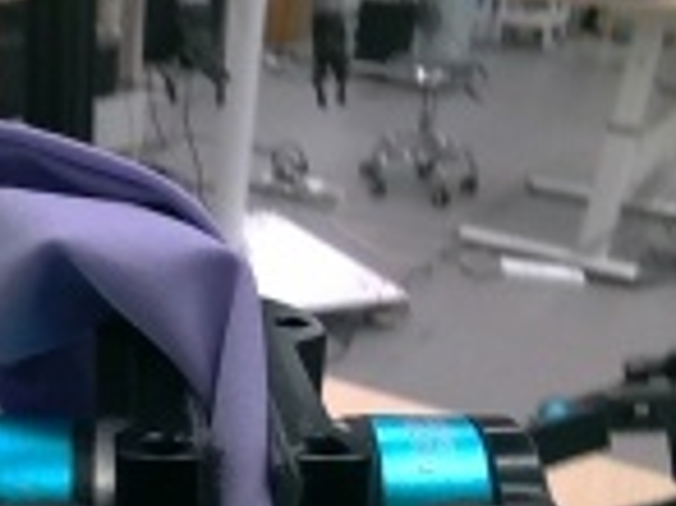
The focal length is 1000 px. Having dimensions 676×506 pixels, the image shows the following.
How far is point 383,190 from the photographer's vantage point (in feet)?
11.65

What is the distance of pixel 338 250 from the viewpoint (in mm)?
2672

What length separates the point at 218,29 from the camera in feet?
7.18

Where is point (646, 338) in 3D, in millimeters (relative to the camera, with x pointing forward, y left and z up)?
(2620, -718, -216)

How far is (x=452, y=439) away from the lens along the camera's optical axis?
0.311ft

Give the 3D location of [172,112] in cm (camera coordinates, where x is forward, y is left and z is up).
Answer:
(357.8, 59.5, 49.5)

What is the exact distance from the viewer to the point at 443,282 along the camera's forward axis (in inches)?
109.90

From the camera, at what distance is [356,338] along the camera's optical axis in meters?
2.38

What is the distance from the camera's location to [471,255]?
9.938 ft

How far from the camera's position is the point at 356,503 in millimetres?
88

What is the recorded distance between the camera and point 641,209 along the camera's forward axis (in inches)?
143.29

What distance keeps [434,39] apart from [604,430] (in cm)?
431.5

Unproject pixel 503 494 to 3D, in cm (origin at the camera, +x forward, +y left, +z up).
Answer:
(9.2, -1.4, -2.1)
